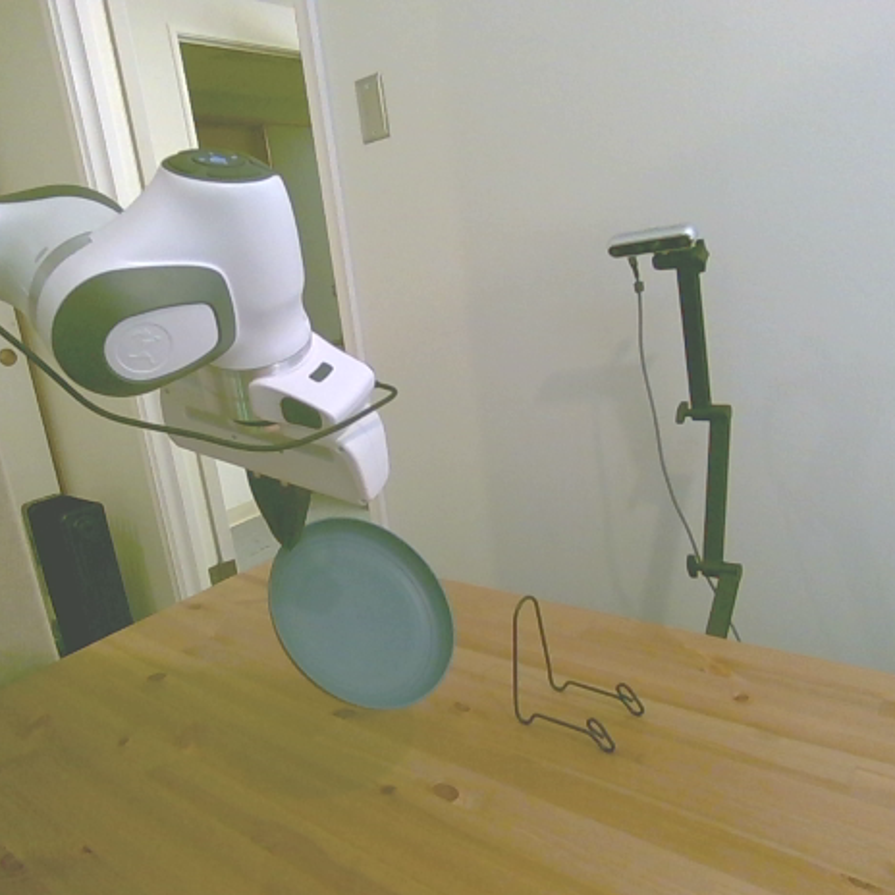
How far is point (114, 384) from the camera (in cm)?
46.1
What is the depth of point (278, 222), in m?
0.480
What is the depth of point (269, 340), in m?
0.520
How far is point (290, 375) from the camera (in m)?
0.541
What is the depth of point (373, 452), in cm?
57.2
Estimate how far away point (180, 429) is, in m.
0.638
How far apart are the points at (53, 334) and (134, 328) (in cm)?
4.6
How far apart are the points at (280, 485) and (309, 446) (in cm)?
6.9
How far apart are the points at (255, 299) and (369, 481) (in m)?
0.160
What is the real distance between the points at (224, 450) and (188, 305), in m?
0.195
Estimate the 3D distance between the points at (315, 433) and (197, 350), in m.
0.113
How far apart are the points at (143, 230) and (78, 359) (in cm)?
8.5
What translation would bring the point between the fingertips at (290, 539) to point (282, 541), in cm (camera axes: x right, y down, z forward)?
-0.6, 0.1, -0.9
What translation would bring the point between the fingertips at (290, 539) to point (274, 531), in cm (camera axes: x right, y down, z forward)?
-1.1, -0.9, -1.7
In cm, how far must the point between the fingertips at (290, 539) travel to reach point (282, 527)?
2.9
